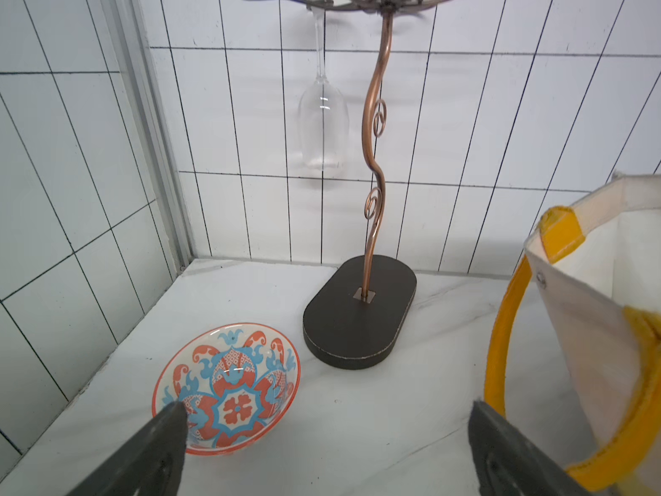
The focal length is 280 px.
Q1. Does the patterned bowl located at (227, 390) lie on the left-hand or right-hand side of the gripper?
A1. left

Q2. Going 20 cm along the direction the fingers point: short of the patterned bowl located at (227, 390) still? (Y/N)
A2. N

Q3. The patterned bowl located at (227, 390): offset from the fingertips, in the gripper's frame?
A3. 9.0 cm left, 14.7 cm down, 12.7 cm forward

